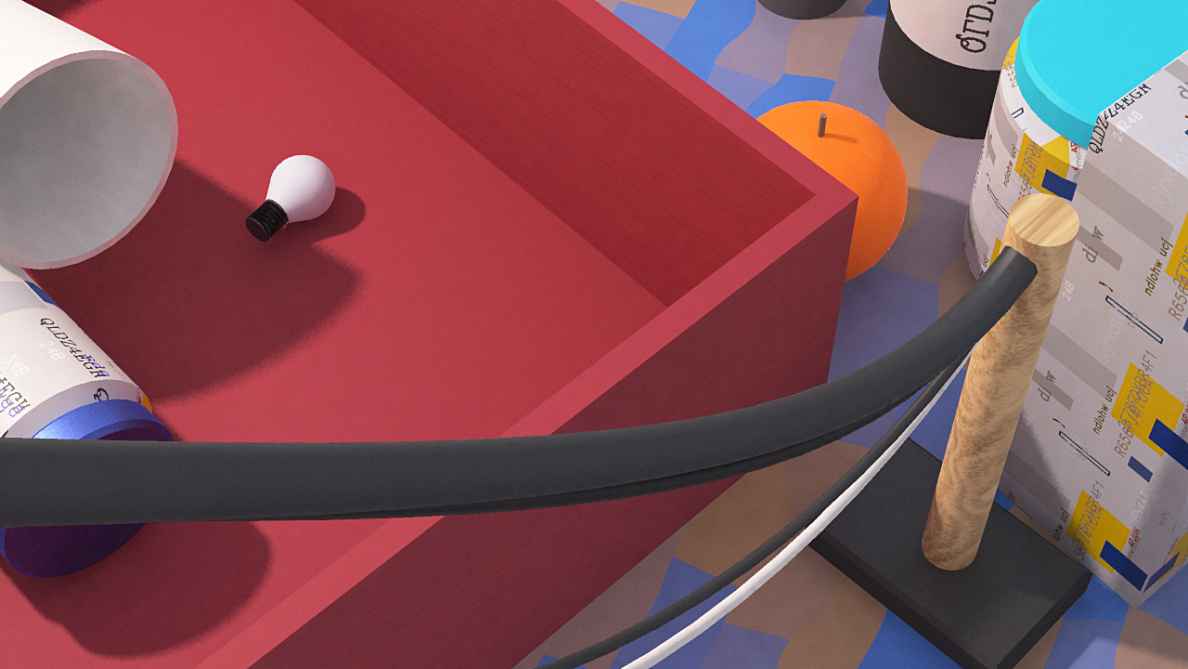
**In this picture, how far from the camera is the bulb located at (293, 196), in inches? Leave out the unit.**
29

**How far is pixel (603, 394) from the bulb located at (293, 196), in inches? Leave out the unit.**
9

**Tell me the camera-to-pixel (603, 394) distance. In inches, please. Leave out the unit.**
23

